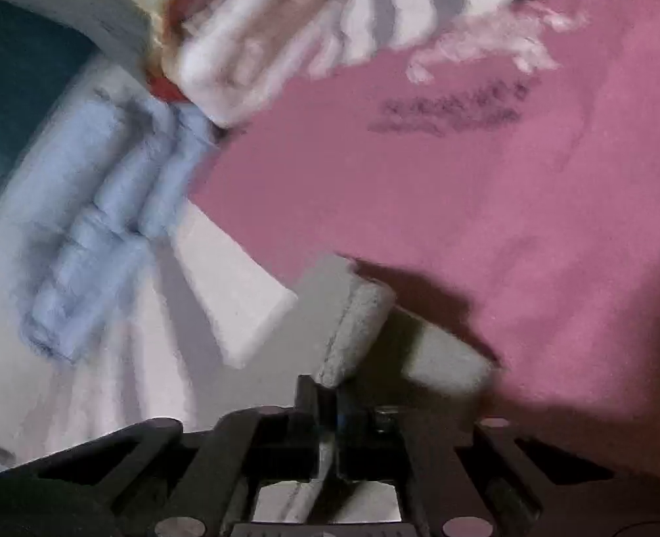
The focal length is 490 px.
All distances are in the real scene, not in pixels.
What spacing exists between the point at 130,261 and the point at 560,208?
0.77m

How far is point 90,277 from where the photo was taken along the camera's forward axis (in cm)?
80.3

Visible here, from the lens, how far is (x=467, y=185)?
0.24 m

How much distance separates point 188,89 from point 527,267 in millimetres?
725

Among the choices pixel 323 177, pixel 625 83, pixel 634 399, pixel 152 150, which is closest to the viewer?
pixel 634 399

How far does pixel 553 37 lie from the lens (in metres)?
0.25

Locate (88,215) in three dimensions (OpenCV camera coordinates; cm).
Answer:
(-42.5, -9.4, 79.1)

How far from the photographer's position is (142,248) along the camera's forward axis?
81.0 cm

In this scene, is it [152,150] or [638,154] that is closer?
[638,154]

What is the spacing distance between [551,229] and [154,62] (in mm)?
805

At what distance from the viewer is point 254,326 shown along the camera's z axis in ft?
1.10

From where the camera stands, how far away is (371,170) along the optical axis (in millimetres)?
332

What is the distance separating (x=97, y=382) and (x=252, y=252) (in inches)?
15.08

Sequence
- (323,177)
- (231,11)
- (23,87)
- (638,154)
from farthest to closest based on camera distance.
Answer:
(23,87) > (231,11) > (323,177) > (638,154)

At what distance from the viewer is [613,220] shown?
15.7 cm

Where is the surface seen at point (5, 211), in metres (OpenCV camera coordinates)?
(-1.192, -0.213, 1.513)

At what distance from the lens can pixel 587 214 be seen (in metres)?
0.17

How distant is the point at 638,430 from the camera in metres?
0.11

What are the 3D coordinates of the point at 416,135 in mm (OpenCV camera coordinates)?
(57, -88, 313)

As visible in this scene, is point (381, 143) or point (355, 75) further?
point (355, 75)

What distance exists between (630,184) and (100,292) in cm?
83.4

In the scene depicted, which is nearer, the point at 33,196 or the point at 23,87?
the point at 33,196

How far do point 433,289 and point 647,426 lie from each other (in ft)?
0.39
